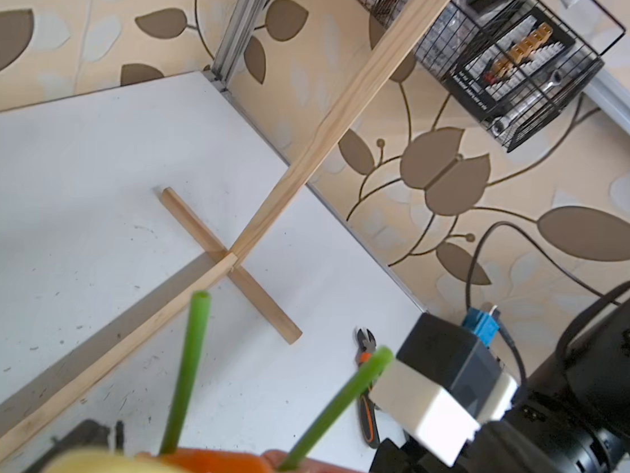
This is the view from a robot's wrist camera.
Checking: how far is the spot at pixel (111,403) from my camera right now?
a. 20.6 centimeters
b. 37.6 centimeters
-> b.
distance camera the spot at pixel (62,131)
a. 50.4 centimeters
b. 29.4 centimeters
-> a.
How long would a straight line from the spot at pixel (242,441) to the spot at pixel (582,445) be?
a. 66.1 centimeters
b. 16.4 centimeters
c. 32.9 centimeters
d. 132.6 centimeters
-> c.
